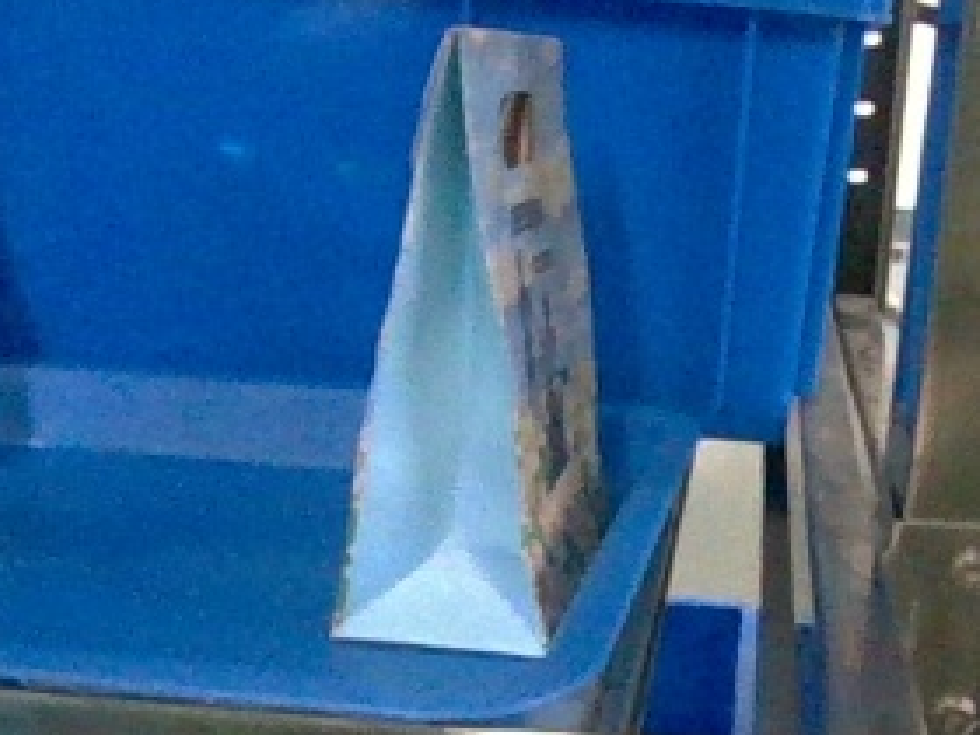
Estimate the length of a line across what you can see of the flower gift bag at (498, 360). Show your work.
Real size ≈ 17.3 cm
Edges: (461, 649), (541, 38)
Apparent size = √((541 - 461)² + (649 - 38)²) = 616 px
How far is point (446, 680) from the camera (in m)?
0.342
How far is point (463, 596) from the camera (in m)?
0.356
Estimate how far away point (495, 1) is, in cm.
47.1
